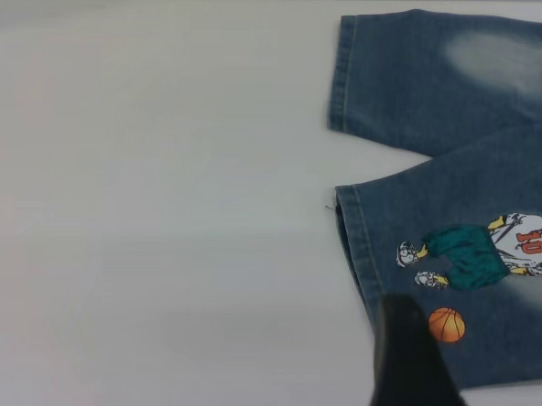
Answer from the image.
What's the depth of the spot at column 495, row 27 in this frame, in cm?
64.8 cm

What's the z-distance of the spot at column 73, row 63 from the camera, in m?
0.618 m

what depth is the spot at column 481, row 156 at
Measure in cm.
52.1 cm

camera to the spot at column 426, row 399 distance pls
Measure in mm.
84 mm

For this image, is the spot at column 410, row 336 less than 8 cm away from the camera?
no

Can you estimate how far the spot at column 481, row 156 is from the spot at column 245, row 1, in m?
0.348 m

